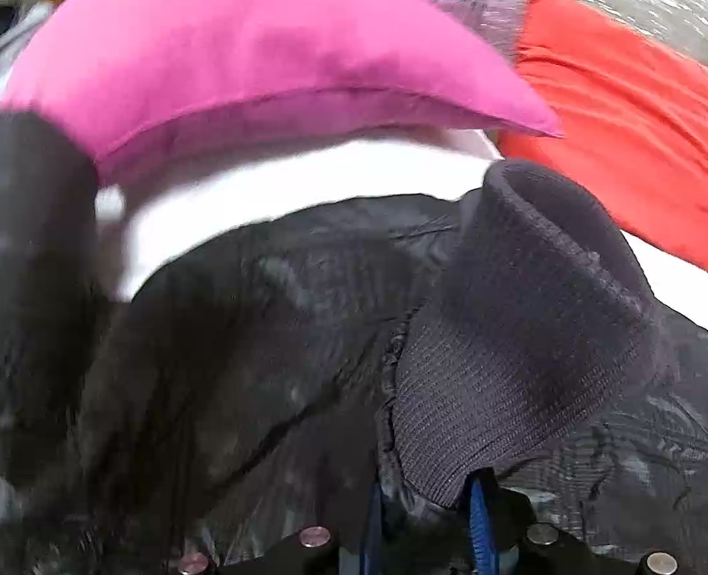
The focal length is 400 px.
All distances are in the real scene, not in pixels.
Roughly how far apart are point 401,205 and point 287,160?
94mm

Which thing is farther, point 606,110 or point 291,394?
point 606,110

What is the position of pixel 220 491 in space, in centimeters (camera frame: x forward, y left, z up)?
(13.4, 5.5, -7.5)

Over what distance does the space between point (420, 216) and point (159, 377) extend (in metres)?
0.197

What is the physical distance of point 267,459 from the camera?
0.478 ft

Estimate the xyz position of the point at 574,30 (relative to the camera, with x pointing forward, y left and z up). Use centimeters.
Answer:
(47.2, -31.9, 43.5)

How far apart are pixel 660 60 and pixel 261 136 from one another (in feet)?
2.135

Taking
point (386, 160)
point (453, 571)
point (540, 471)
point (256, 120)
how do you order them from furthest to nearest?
point (386, 160), point (256, 120), point (540, 471), point (453, 571)

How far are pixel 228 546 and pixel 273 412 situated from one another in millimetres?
60

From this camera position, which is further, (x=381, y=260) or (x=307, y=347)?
(x=381, y=260)

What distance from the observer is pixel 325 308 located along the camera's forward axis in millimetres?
212

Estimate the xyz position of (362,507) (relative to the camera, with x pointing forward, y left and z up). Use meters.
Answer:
(0.081, -0.001, -0.050)

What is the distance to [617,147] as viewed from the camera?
0.453m

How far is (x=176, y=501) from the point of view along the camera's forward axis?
130 millimetres

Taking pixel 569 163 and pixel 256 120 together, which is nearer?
pixel 256 120

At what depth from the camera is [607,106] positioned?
460mm

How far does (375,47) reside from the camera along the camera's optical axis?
0.746 feet

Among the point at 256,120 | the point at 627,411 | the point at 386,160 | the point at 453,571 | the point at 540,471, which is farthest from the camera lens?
the point at 386,160

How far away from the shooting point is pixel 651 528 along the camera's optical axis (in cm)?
12.3

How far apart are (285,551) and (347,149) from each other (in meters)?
0.294

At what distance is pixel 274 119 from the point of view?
0.227 metres

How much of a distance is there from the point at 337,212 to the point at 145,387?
0.543 ft

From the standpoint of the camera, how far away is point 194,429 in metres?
0.151
